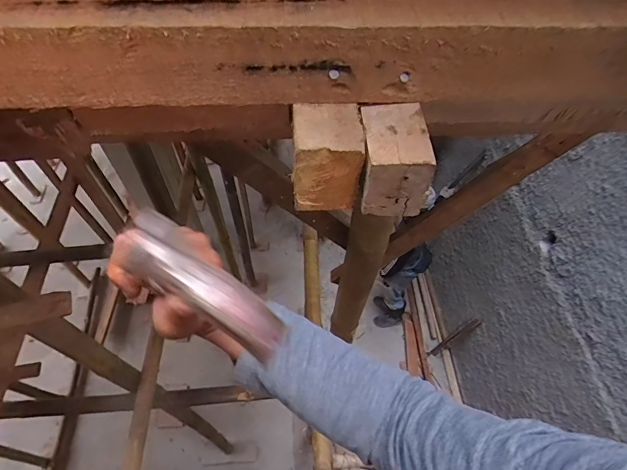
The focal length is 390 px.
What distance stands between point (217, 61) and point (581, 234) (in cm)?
224.4

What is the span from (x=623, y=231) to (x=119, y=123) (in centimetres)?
210.9

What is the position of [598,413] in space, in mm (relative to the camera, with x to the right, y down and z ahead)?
(1363, 854, 1870)

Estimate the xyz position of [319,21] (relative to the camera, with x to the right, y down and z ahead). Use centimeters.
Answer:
(0.4, -13.5, 24.7)

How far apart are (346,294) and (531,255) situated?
6.353 feet

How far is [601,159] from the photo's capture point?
6.339ft

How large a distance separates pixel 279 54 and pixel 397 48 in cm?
7.8

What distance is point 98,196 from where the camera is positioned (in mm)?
2052

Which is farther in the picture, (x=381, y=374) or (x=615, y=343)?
(x=615, y=343)

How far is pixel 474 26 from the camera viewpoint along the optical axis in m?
0.254

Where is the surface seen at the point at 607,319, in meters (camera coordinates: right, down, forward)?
(1.355, 0.391, 1.802)

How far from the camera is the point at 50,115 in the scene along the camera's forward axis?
1.079 ft

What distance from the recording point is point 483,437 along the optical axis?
27.2cm

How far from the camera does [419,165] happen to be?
269 millimetres

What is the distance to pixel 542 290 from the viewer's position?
2276 mm

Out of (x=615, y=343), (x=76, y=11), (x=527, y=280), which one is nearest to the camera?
(x=76, y=11)

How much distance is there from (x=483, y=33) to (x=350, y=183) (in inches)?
5.17

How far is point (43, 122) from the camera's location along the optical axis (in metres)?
0.335

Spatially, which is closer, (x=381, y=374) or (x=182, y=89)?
(x=182, y=89)

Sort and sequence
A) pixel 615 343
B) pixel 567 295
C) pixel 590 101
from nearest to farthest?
1. pixel 590 101
2. pixel 615 343
3. pixel 567 295

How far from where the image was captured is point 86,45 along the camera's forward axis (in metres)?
0.243

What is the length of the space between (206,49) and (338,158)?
0.364 ft

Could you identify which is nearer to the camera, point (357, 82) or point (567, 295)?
point (357, 82)
